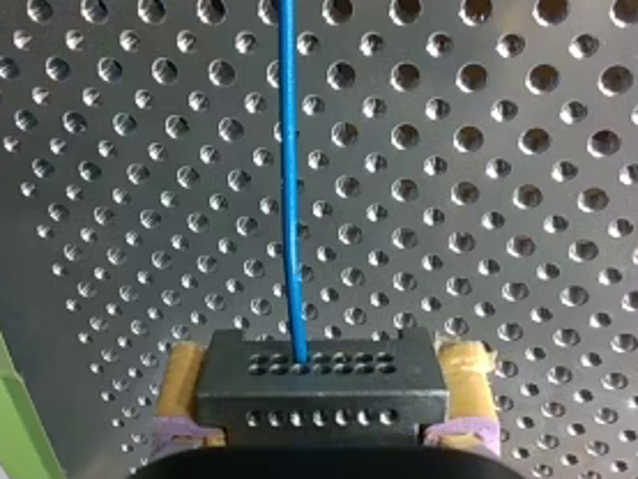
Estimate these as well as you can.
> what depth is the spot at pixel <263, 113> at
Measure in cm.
I'd estimate 23.4 centimeters.
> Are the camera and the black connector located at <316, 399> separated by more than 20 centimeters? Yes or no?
no
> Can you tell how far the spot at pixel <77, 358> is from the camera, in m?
0.334 meters.
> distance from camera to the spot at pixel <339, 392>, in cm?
Approximately 10.8 centimeters.
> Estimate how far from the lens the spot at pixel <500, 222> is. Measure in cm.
It's about 23.9 centimeters away.
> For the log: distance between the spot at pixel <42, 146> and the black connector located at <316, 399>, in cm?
roughly 19.7 centimeters
